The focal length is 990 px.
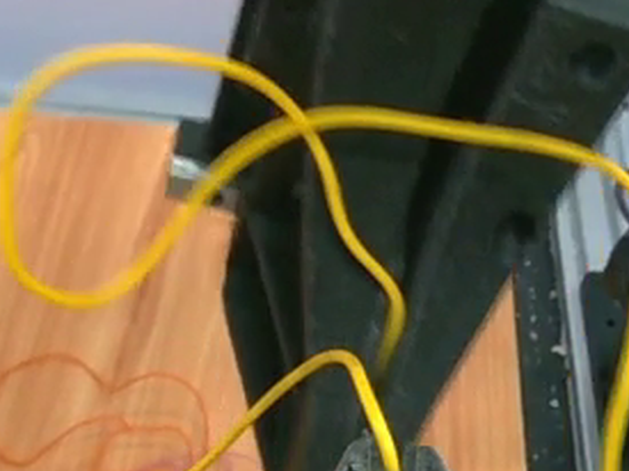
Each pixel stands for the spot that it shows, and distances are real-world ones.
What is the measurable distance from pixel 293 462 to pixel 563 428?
0.47 m

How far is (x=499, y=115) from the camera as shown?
0.16m

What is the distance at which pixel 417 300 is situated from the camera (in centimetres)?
17.3

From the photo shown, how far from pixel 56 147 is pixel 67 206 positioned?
0.07 meters

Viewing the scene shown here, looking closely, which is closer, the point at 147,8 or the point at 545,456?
the point at 545,456

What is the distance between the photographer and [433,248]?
17.1 cm

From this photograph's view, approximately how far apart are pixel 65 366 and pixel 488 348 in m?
0.28

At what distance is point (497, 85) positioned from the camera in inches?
6.31

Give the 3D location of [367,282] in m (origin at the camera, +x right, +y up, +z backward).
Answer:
(0.009, -0.008, -0.172)

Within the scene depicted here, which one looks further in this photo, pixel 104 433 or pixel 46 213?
pixel 46 213

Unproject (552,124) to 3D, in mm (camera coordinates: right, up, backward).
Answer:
(39, 18, -163)

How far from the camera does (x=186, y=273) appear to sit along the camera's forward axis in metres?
0.69

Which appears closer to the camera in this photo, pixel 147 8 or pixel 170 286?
pixel 170 286

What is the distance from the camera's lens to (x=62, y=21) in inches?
33.35

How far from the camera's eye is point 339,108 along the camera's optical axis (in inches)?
6.30

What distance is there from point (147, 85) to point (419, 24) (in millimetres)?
743

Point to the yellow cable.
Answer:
(229, 437)

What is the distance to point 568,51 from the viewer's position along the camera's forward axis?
0.509ft
